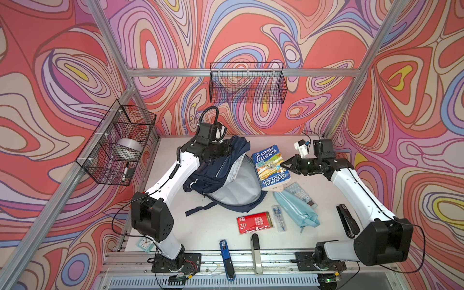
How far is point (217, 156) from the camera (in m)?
0.762
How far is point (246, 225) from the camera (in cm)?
84.1
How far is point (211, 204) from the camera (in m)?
0.911
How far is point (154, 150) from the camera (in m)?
1.211
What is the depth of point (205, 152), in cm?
59.3
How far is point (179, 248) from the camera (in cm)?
64.1
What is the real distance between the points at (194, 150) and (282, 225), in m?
0.566
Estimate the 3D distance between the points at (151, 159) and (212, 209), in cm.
56.3
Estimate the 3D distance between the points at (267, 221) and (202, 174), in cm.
39.9
